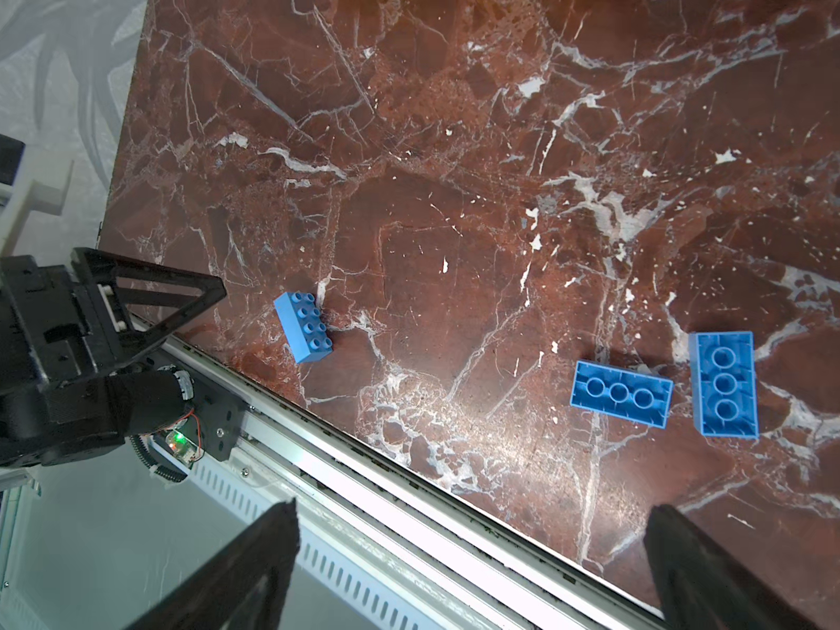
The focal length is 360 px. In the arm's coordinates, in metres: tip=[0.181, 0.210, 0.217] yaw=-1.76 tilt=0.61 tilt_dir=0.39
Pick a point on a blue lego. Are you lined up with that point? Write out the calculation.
Blue lego: at (723, 373)
Spot straight below the gripper: (552, 391)
Gap right in the image ≈ 0.112 m
Gap up in the image ≈ 0.021 m
Image right, in the arm's axes = (cos(yaw), sin(yaw)) = (cos(-1.76), sin(-1.76)) = (-0.188, -0.982)
Image up, in the arm's axes = (-sin(yaw), cos(yaw)) = (0.982, -0.188)
Move = gap right × image right + gap up × image up = 0.112 × (-0.188, -0.982) + 0.021 × (0.982, -0.188) = (0.000, -0.114) m
Target = tip + move = (0.181, 0.210) + (0.000, -0.114) = (0.181, 0.096) m
Distance to move = √(0.000² + (-0.114)²) = 0.114 m
Lined up (within 0.02 m)? 0.114 ≥ 0.02, so no
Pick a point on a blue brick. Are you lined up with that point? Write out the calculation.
Blue brick: at (299, 313)
Spot straight below the gripper: (552, 391)
Gap right in the image ≈ -0.235 m
Gap up in the image ≈ 0.062 m
Image right, in the arm's axes = (cos(yaw), sin(yaw)) = (cos(-1.76), sin(-1.76)) = (-0.188, -0.982)
Image up, in the arm's axes = (-sin(yaw), cos(yaw)) = (0.982, -0.188)
Move = gap right × image right + gap up × image up = -0.235 × (-0.188, -0.982) + 0.062 × (0.982, -0.188) = (0.105, 0.219) m
Target = tip + move = (0.181, 0.210) + (0.105, 0.219) = (0.286, 0.429) m
Distance to move = √(0.105² + 0.219²) = 0.243 m
Lined up (within 0.02 m)? 0.243 ≥ 0.02, so no
